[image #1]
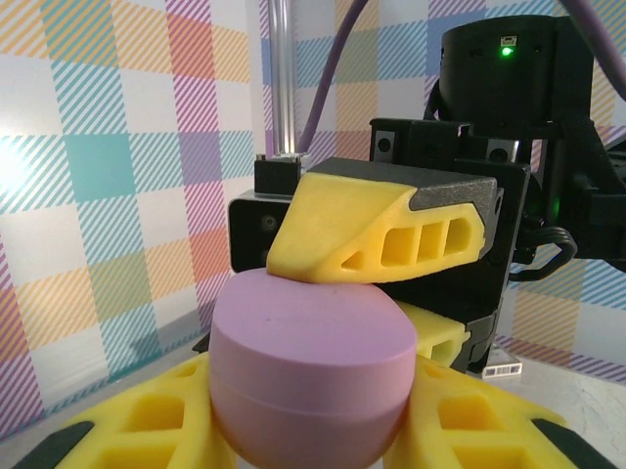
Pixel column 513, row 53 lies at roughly 178 mm from the camera.
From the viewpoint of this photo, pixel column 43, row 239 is 478 mm away.
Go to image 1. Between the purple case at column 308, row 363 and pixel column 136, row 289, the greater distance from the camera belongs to pixel column 136, row 289.
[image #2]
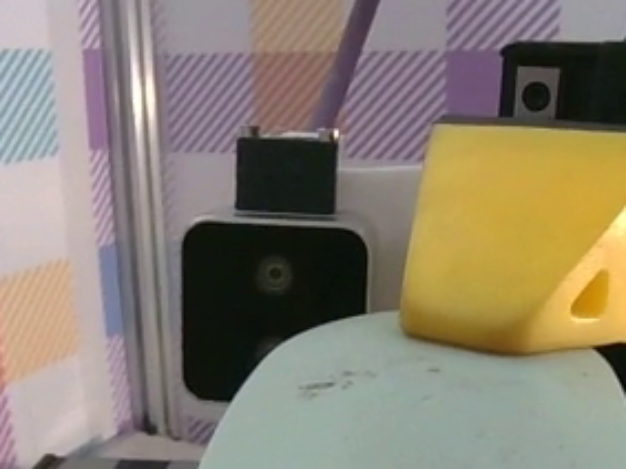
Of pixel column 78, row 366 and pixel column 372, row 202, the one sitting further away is pixel column 78, row 366.
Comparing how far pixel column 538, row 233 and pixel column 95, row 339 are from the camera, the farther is pixel column 95, row 339.
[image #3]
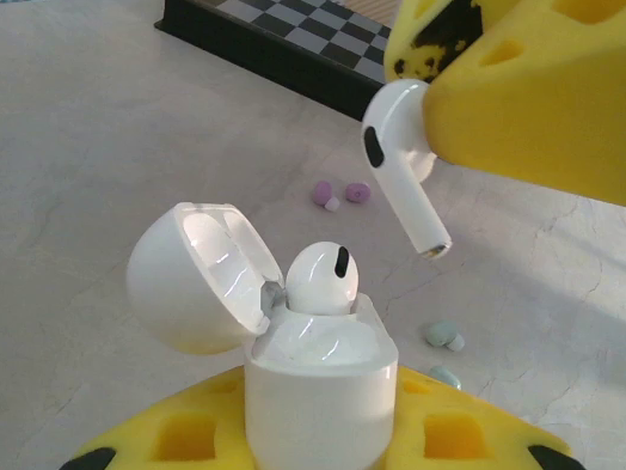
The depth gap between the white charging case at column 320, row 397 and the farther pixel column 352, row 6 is 707 mm.
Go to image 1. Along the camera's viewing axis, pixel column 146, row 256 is 604 mm out.
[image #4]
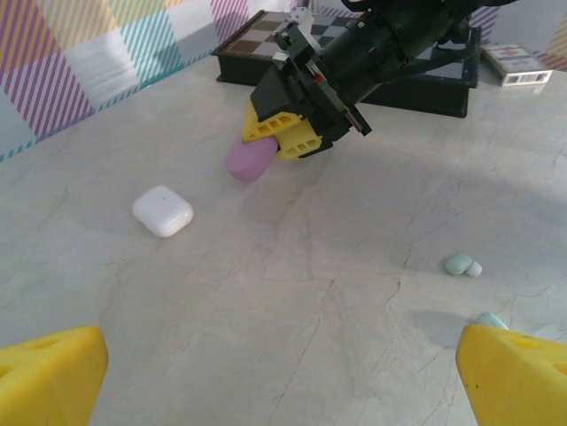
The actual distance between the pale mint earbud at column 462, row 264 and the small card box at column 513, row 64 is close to 357 mm.
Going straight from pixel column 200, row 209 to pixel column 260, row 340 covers 153 mm.
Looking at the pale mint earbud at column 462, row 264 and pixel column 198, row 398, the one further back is the pale mint earbud at column 462, row 264.
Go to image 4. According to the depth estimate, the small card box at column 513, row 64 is 472 mm from the camera.
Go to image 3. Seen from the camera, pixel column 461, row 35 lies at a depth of 85 mm.
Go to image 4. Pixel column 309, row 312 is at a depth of 274 mm.
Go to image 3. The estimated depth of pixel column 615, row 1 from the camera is 65 mm.
